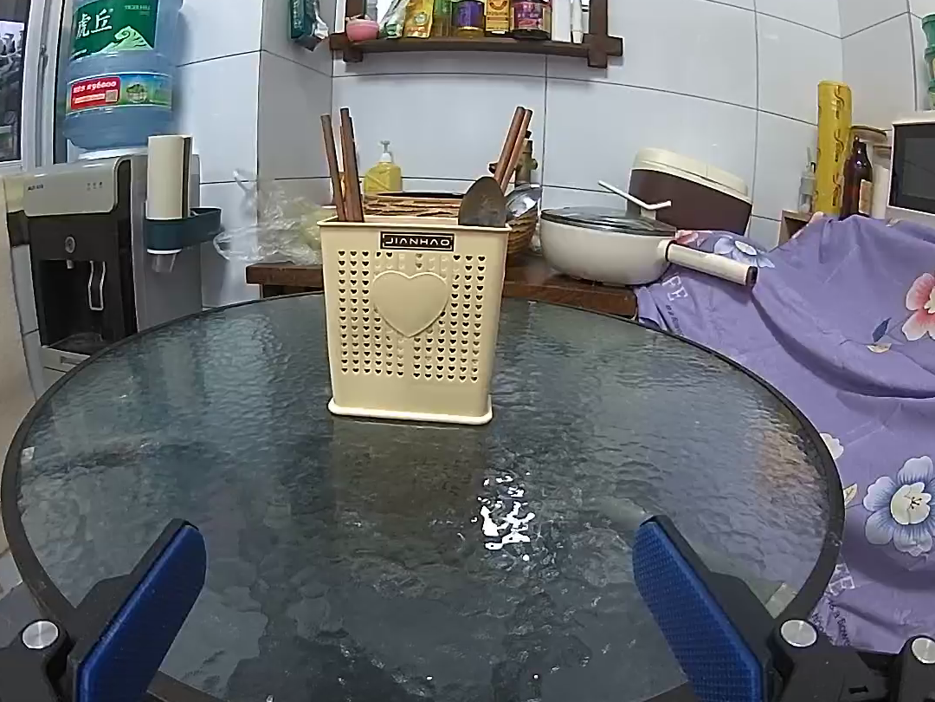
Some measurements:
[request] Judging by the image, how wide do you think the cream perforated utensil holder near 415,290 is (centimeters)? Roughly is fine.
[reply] 13 centimeters
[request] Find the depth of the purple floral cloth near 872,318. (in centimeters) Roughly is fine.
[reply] 67 centimeters
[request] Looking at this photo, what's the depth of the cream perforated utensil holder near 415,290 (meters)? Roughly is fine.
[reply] 0.39 meters
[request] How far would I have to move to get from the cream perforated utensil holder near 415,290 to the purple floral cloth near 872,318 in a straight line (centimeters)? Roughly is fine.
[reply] 84 centimeters
